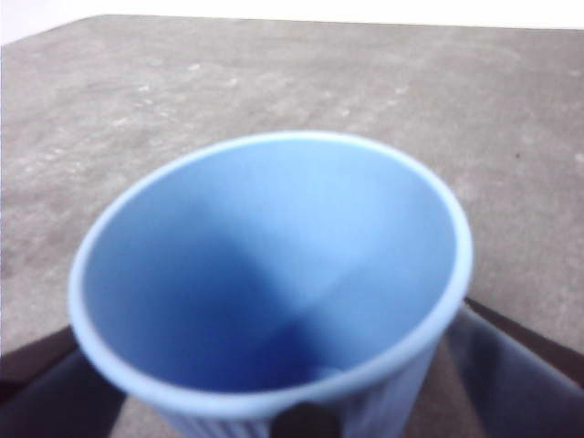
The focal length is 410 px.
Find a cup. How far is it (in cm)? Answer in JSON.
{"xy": [274, 274], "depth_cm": 14.0}
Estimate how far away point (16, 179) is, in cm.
33.5
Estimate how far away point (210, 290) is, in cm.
12.7
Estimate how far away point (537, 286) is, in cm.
20.1
